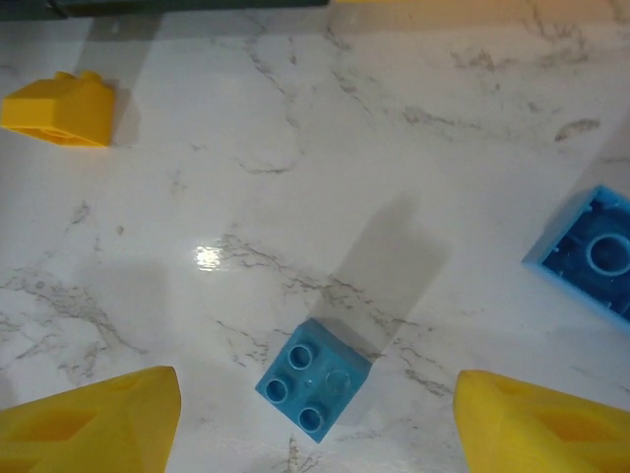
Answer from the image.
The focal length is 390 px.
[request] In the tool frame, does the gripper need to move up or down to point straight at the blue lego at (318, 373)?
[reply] Move down.
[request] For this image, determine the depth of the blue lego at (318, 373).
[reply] Maybe 0.143m.
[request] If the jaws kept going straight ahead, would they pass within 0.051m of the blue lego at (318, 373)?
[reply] Yes
